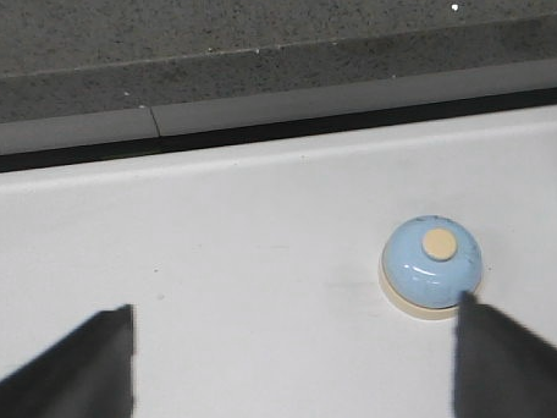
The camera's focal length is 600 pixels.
**Question:** depth of pixel (268, 276)
A. 393 mm
B. 627 mm
**Answer:** A

**Question:** depth of pixel (530, 194)
A. 412 mm
B. 866 mm
**Answer:** A

**Question:** depth of pixel (87, 243)
A. 897 mm
B. 415 mm
C. 610 mm
D. 1319 mm
**Answer:** B

**Question:** depth of pixel (423, 159)
A. 434 mm
B. 807 mm
**Answer:** A

**Question:** depth of pixel (400, 86)
A. 422 mm
B. 281 mm
**Answer:** A

